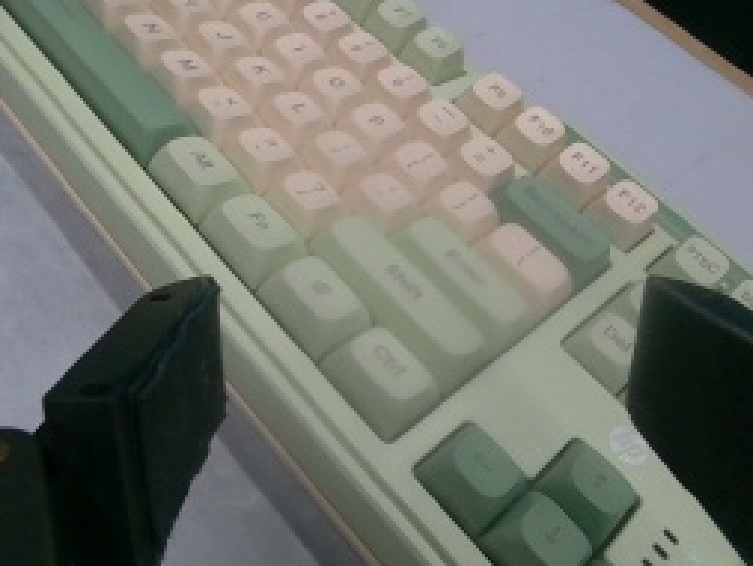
Q: How far should the jaws open to grab the Ctrl key @ (x=385, y=382) (metres)? Answer in a sentence.
A: The Ctrl key @ (x=385, y=382) is approximately 0.022 meters in width.
Q: ok so the Ctrl key @ (x=385, y=382) and the keyboard @ (x=275, y=129), which one is further away from the camera in this shot
Answer in a sentence.
A: Comparing the keyboard @ (x=275, y=129) and the Ctrl key @ (x=385, y=382), the more distant object is the keyboard.
